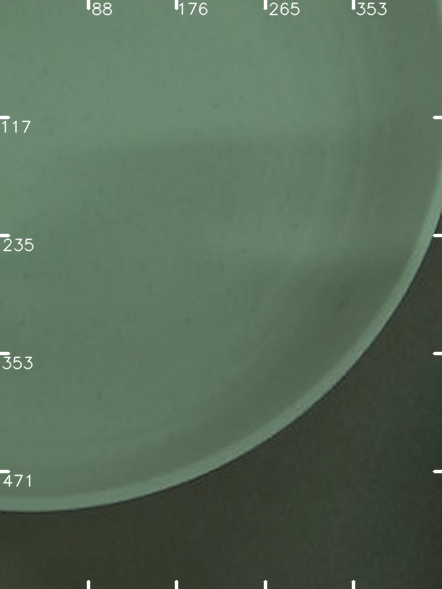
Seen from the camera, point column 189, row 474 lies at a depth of 192 mm.
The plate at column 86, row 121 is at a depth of 231 mm.
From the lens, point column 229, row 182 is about 228 mm away.
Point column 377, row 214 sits 226 mm from the camera.
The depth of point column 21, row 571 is 209 mm.
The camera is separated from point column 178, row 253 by 225 mm.
